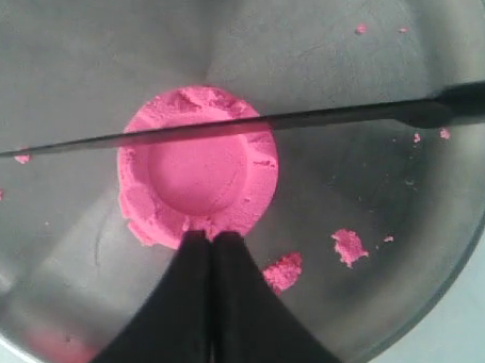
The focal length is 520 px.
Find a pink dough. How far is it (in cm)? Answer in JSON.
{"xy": [348, 241], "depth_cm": 22.0}
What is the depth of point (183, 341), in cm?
7.4
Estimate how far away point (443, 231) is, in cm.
21.9
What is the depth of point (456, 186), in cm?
22.4
